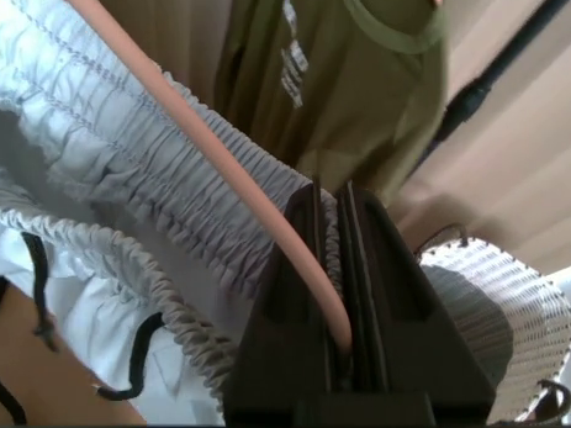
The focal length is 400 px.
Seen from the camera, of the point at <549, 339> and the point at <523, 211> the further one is the point at <523, 211>.
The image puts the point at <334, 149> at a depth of 15.0 inches.
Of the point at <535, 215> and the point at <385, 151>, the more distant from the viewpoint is the point at <535, 215>.
